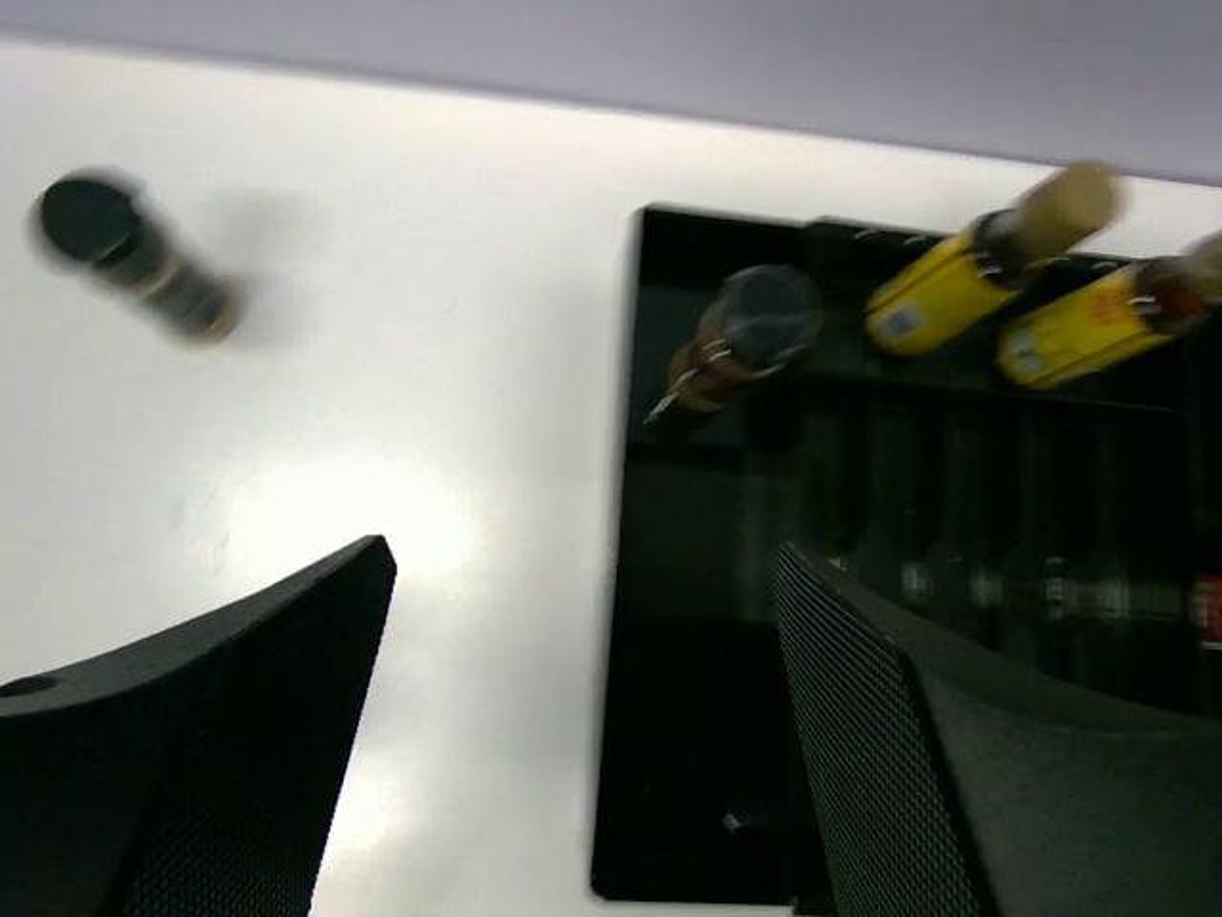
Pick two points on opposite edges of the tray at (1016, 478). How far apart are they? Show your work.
Physical size ≈ 30.7 cm
Edge pixels: (620, 552), (1187, 592)
Size in the image = √((1187 - 620)² + (592 - 552)²) = 568 px
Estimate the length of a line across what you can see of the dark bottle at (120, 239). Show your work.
Physical size ≈ 10.4 cm
Edge pixels: (47, 191), (236, 317)
Size in the image = √((236 - 47)² + (317 - 191)²) = 227 px
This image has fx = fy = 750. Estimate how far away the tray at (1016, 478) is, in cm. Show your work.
Depth = focal length × physical size / size in the image = 750 × 30.7 / 568 = 40.5 cm
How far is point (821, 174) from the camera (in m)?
0.428
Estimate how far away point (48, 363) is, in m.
0.373
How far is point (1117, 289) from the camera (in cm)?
33.9
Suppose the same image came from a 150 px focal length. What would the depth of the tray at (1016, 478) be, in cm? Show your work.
Depth = focal length × physical size / size in the image = 150 × 30.7 / 568 = 8.1 cm
